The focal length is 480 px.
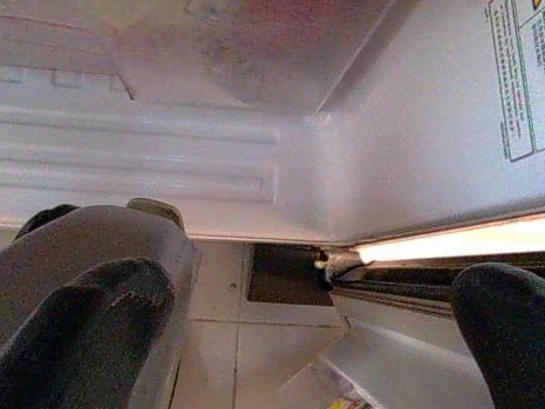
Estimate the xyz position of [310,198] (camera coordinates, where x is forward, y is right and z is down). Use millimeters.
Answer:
(453, 36, -5)

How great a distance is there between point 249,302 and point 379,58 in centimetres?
34.0

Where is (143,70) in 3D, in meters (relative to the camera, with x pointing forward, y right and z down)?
(0.389, -0.104, -0.108)

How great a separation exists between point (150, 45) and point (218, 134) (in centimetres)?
11.6

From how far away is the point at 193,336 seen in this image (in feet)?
1.932

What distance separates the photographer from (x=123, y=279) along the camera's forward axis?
0.085m

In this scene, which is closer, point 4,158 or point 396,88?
point 396,88

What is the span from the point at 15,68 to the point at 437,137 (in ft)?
1.223

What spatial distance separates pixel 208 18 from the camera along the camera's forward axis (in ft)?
0.959

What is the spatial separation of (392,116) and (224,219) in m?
0.198

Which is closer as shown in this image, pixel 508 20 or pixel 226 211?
pixel 508 20

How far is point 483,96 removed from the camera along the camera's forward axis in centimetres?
20.2

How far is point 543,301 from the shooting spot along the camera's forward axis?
0.249ft

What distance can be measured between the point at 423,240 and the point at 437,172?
46 millimetres

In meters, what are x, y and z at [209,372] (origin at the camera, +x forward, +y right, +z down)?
(0.606, -0.082, 0.217)

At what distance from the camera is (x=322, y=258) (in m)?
0.494

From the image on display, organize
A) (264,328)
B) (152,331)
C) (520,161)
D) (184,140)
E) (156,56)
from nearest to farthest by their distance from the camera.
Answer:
(152,331) → (520,161) → (156,56) → (184,140) → (264,328)

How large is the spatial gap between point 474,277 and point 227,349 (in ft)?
1.776

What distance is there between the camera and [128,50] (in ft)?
1.184

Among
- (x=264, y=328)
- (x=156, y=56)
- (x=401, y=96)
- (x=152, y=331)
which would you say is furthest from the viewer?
(x=264, y=328)

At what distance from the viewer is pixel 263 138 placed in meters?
0.447

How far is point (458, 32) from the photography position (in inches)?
8.55
